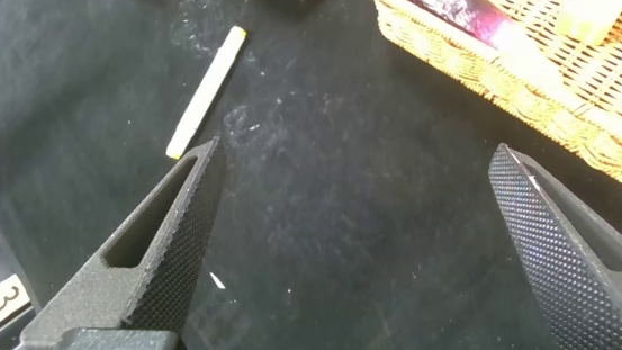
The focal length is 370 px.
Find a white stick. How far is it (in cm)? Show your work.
Position in the image: (224, 60)
Edges: (171, 156), (240, 28)
Apparent size = sqrt((240 - 171)^2 + (156 - 28)^2) = 145 px
Real size: about 15.4 cm
Depth = focal length * real size / apparent size = 370 * 15.4 / 145 = 39.3 cm
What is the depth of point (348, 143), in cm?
32.2
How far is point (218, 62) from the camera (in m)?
0.391
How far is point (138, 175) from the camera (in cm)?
40.3
